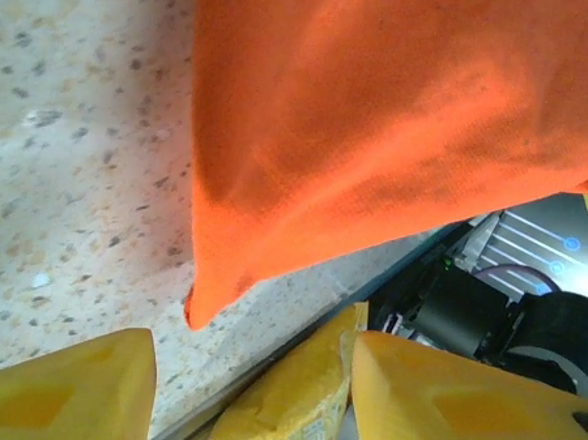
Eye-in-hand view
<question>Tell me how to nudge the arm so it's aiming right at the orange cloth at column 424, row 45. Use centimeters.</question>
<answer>right 4.7 and up 4.0</answer>
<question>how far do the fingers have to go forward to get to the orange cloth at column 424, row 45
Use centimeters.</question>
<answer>7.5</answer>
